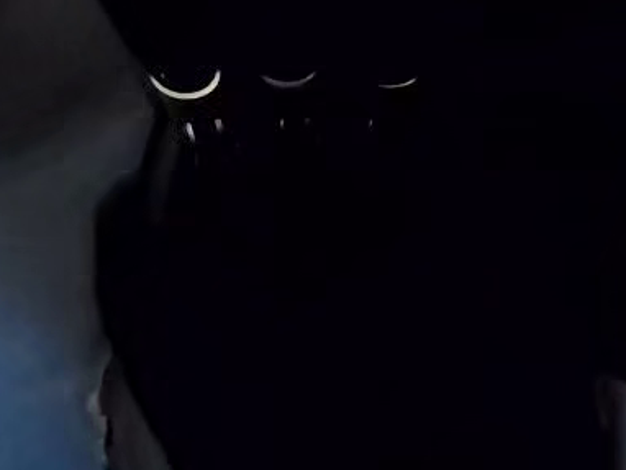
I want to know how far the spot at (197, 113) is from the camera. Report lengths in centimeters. 12.5 cm
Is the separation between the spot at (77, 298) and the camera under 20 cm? Yes
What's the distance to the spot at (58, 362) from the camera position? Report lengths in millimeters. 154 mm
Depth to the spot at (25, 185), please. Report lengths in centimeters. 13.6 cm
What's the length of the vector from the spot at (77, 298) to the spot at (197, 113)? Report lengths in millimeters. 70 mm
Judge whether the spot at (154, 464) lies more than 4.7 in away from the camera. Yes
